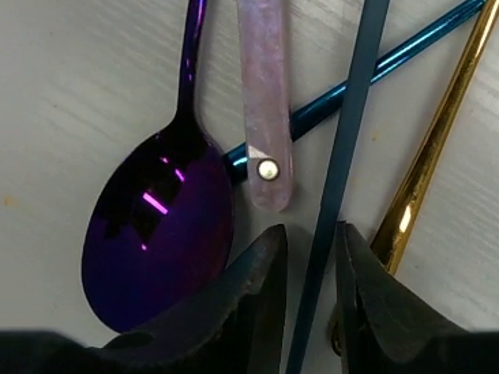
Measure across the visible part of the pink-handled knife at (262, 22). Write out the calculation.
Physical size ≈ 1.1 cm
Opposite edges: (239, 24), (284, 21)
Apparent size = √((284 − 239)² + (24 − 21)²) = 45 px
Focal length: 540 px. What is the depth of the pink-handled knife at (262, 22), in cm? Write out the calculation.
Distance from the camera = focal length × physical size ÷ apparent size = 540 × 1.1 ÷ 45 = 13.2 cm
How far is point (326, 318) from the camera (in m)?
0.159
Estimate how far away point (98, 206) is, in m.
0.142
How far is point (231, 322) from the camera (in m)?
0.082
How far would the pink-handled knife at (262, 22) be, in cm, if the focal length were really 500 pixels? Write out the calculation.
Distance from the camera = focal length × physical size ÷ apparent size = 500 × 1.1 ÷ 45 = 12.2 cm
